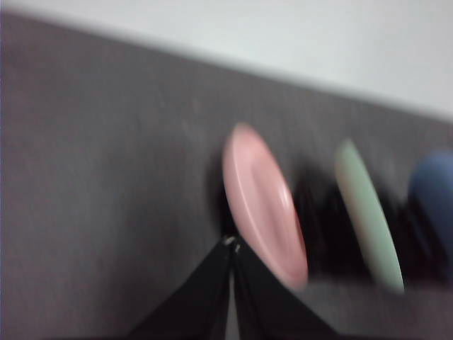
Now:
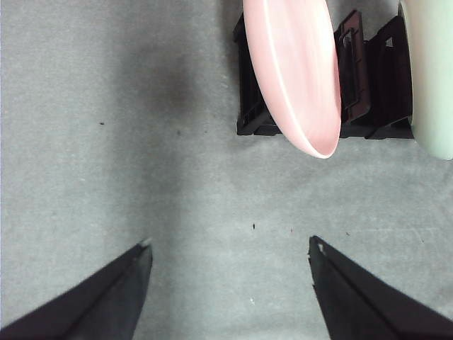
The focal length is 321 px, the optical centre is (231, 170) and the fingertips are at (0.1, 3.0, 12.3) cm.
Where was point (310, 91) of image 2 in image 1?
[278, 236]
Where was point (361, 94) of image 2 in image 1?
[318, 240]
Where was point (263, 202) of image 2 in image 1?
out of view
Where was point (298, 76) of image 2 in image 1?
[267, 223]
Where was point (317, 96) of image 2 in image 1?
[284, 240]
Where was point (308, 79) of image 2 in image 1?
[276, 228]
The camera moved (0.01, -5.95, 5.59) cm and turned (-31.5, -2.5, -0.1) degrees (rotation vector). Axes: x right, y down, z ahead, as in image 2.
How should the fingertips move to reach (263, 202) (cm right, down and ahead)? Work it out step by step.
Match in image 1: out of view, so can't triangulate
Estimated depth ≈ 34.3 cm
Right of the camera = (x - centre x) · depth / focal length = (263 - 231) · 34.3 / 321 = 3.4 cm
Down from the camera = (y - centre y) · depth / focal length = (202 - 170) · 34.3 / 321 = 3.4 cm
From the fingertips = (right, down, depth) - fingertips = (3.4, 3.4, 34.3) - (0.1, 3.0, 12.3) = (3.3, 0.4, 22.0) cm
Between the fingers? no
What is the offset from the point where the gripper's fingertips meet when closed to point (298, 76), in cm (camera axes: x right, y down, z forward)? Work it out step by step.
Match in image 1: (267, 223)
Lens distortion: small
With the camera's turn undone = (267, 223) rotated by (31.5, 2.5, 0.1) degrees = (285, 39)
Parallax in y = 39 - 76 = -37 px
Pixels from centre = 39 - 170 = -131 px
Depth = (focal length · move down - pixels from centre · move ahead) / parallax = (321 · (-5.95) - (-131) · 5.59) / (-37) = (-1909.95 - (-732.29)) / (-37) = -1177.66 / (-37) = 31.8 cm
Right of the camera = (x - centre x) · depth / focal length = (298 - 231) · 31.8 / 321 = 6.6 cm
Down from the camera = (y - centre y) · depth / focal length = (76 - 170) · 31.8 / 321 = -9.3 cm
From the fingertips = (right, down, depth) - fingertips = (6.6, -9.3, 31.8) - (0.1, 3.0, 12.3) = (6.5, -12.3, 19.5) cm
Between the fingers? no
